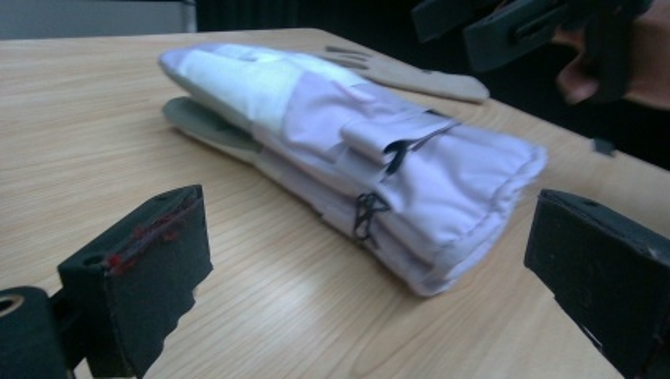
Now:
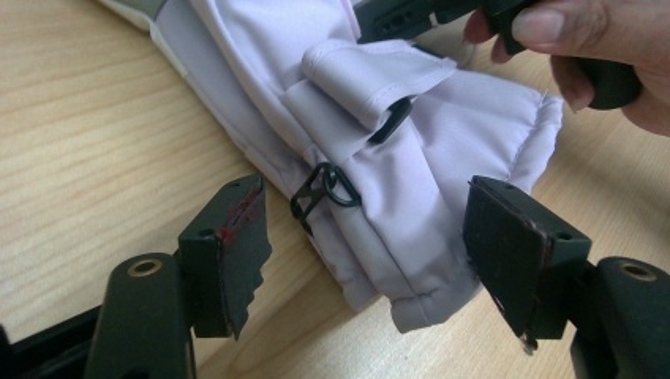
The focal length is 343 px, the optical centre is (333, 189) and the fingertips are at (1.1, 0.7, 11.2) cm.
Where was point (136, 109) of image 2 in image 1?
[254, 216]
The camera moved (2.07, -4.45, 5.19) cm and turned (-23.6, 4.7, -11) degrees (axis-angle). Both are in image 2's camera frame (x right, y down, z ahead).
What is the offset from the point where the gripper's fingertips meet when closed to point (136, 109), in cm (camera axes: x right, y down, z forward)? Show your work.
Match in image 1: (254, 216)
Lens distortion: small
Corrected for the turn = (254, 216) rotated by (23.6, -4.7, 11) degrees = (228, 49)
Shift in x = 228 - 136 = 92 px
Pixels from centre = 228 - 333 = -105 px
Depth = (focal length * move right - pixels from centre * move ahead) / shift = (343 * 2.07 - (-105) * 5.19) / 92 = (710.01 - (-544.95)) / 92 = 1254.96 / 92 = 13.6 cm
Right of the camera = (x - centre x) * depth / focal length = (136 - 333) * 13.6 / 343 = -7.8 cm
Down from the camera = (y - centre y) * depth / focal length = (109 - 189) * 13.6 / 343 = -3.2 cm
Offset = (right, down, depth) - fingertips = (-7.8, -3.2, 13.6) - (1.1, 0.7, 11.2) = (-8.9, -3.9, 2.4) cm
Between the fingers? no
